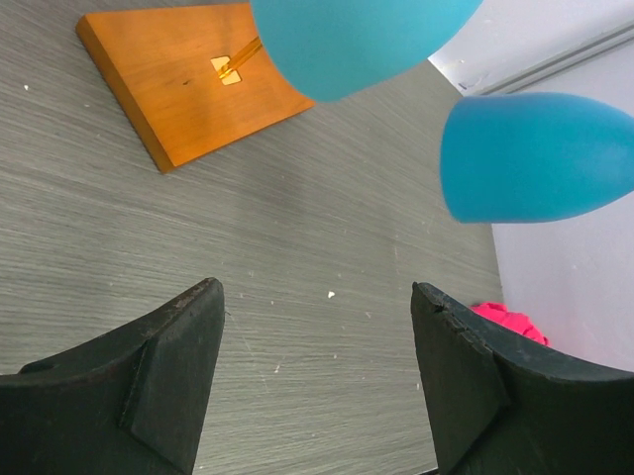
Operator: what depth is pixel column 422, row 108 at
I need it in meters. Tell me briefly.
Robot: 0.747 metres.
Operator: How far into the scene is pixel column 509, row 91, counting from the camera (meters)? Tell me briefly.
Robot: 0.929 metres from the camera.
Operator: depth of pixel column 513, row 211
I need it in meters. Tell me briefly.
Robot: Its depth is about 0.247 metres.
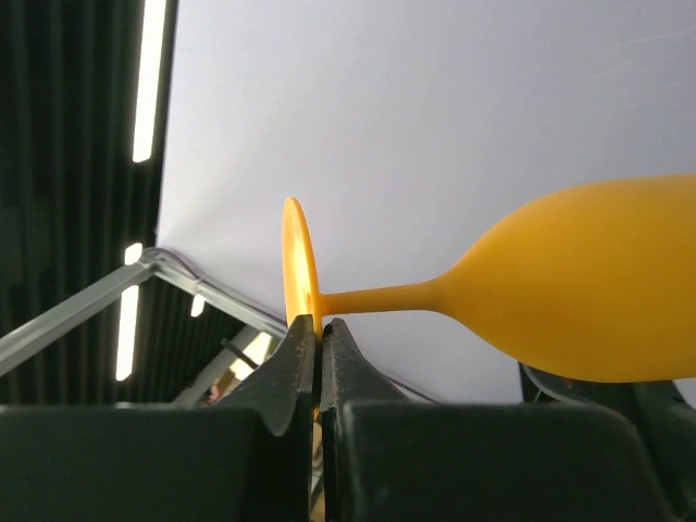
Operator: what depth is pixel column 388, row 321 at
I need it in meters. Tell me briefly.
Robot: 0.754 metres.
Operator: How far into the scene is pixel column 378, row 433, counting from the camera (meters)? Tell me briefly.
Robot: 0.032 metres from the camera.
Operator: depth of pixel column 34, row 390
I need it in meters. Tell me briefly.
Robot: Its depth is about 2.398 metres.
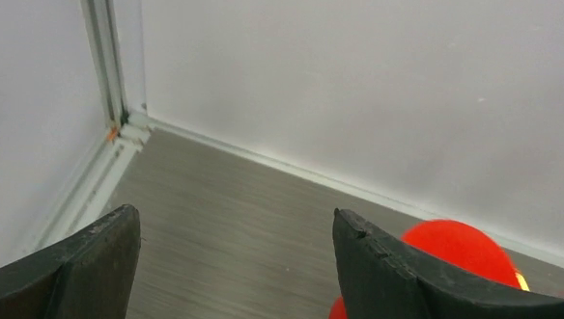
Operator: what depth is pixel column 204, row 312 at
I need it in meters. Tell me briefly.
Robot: 0.533 metres.
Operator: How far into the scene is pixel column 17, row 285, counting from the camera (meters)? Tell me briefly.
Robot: 0.070 metres from the camera.
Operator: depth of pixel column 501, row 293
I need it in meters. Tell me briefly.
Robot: Its depth is about 0.073 metres.
